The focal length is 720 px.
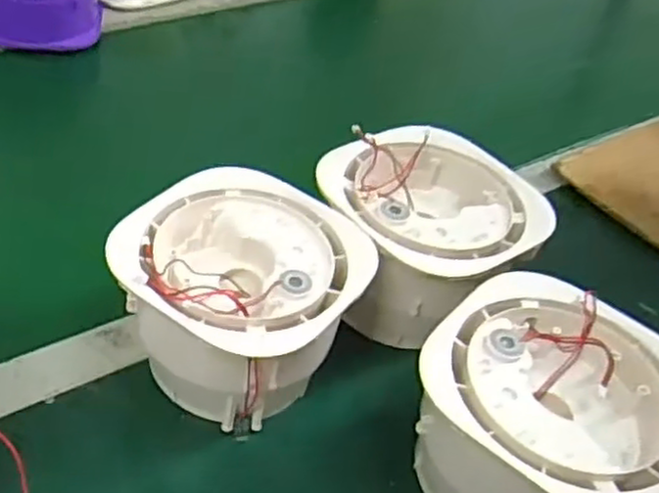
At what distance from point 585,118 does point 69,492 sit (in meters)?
1.614

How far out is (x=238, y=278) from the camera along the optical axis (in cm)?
44.4

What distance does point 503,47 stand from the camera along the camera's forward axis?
6.601ft

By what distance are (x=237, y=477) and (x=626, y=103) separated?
4.904 feet

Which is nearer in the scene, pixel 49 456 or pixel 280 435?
pixel 49 456

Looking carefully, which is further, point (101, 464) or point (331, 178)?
point (331, 178)

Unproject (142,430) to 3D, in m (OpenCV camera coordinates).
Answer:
(-0.117, 0.115, 0.431)

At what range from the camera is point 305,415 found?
17.90 inches

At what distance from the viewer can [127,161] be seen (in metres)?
1.122

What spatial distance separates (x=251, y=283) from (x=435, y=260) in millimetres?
115

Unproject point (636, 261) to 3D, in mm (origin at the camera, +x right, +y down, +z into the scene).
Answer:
(266, 15, 668)

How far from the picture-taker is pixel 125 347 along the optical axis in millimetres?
472

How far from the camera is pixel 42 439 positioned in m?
0.409

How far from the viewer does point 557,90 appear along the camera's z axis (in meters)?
1.863

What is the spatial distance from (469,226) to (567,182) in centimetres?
26.0

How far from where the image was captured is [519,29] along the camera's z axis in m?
1.969

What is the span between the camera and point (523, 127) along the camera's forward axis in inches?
76.58

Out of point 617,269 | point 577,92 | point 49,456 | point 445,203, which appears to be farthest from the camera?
point 577,92

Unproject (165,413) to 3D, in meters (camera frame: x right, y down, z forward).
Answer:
(-0.105, 0.107, 0.443)

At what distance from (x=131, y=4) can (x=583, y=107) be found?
124.4cm

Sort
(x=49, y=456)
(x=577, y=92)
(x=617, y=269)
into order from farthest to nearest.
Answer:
(x=577, y=92), (x=617, y=269), (x=49, y=456)

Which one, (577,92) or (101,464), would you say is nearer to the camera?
(101,464)

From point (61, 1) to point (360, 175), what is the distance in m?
0.433
